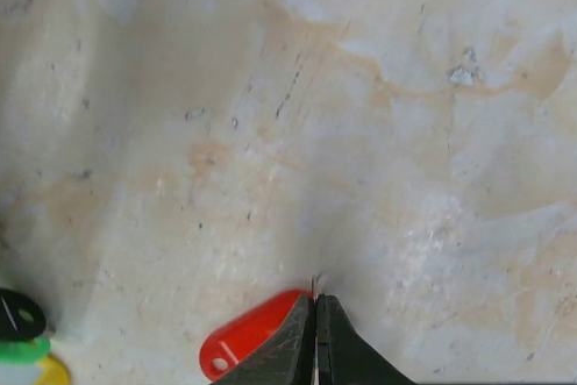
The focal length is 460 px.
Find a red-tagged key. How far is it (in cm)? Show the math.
Position in the image: (236, 339)
Endpoints: (201, 367), (296, 289)
Span in the image = √((296 - 201)² + (367 - 289)²) = 123 px
Actual span ≈ 4.4 cm
Distance from the camera = focal length × actual span / span in the image = 460 × 4.4 / 123 = 16.5 cm
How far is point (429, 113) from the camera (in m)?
0.146
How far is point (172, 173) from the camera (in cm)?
14.9
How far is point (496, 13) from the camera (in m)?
0.140
